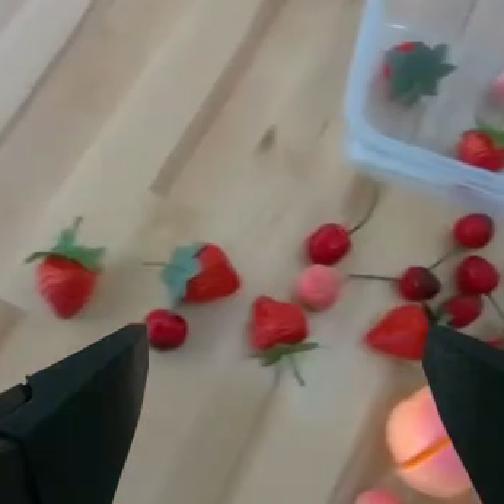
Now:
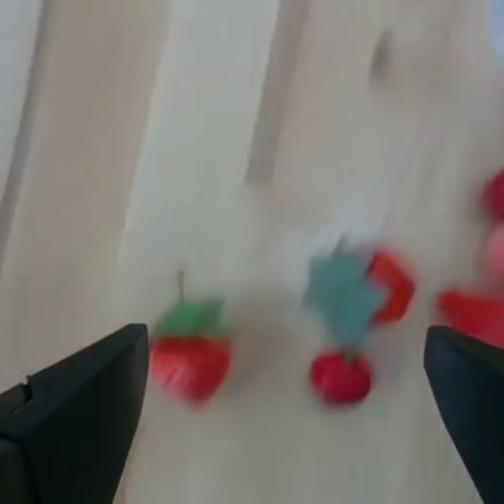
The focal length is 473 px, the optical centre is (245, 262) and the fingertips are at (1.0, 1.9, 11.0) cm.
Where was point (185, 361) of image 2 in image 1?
[60, 273]
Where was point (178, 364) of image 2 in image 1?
[54, 274]
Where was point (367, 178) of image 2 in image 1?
[231, 209]
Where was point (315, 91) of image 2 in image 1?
[217, 148]
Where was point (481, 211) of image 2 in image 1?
[302, 253]
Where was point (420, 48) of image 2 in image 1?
[295, 143]
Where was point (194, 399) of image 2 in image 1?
[60, 312]
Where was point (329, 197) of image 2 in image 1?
[203, 214]
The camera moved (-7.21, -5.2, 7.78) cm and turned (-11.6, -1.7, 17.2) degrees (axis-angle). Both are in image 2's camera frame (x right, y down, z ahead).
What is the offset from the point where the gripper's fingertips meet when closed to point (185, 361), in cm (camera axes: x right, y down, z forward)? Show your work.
In image 1: (60, 273)
Lens distortion: small
With the camera's turn undone = (60, 273) rotated by (11.6, 1.7, -17.2) degrees = (72, 231)
Disparity in y = 231 - 361 = -130 px
Pixels from centre = 231 - 262 = -31 px
Depth = (focal length * move down - pixels from centre * move ahead) / disparity = (473 * (-5.2) - (-31) * 7.78) / (-130) = (-2459.6 - (-241.18)) / (-130) = -2218.42 / (-130) = 17.1 cm
Right of the camera = (x - centre x) * depth / focal length = (185 - 245) * 17.1 / 473 = -2.2 cm
Down from the camera = (y - centre y) * depth / focal length = (361 - 262) * 17.1 / 473 = 3.6 cm
Offset = (right, down, depth) - fingertips = (-2.2, 3.6, 17.1) - (1.0, 1.9, 11.0) = (-3.2, 1.7, 6.1) cm
If I closed now, would that point be between the fingertips? no
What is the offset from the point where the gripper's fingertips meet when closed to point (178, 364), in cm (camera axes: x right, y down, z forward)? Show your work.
In image 1: (54, 274)
Lens distortion: small
With the camera's turn undone = (54, 274) rotated by (11.6, 1.7, -17.2) degrees = (67, 233)
Disparity in y = 233 - 364 = -131 px
Pixels from centre = 233 - 262 = -29 px
Depth = (focal length * move down - pixels from centre * move ahead) / disparity = (473 * (-5.2) - (-29) * 7.78) / (-131) = (-2459.6 - (-225.62)) / (-131) = -2233.98 / (-131) = 17.1 cm
Right of the camera = (x - centre x) * depth / focal length = (178 - 245) * 17.1 / 473 = -2.4 cm
Down from the camera = (y - centre y) * depth / focal length = (364 - 262) * 17.1 / 473 = 3.7 cm
Offset = (right, down, depth) - fingertips = (-2.4, 3.7, 17.1) - (1.0, 1.9, 11.0) = (-3.4, 1.8, 6.1) cm
If I closed now, would that point be between the fingertips? no
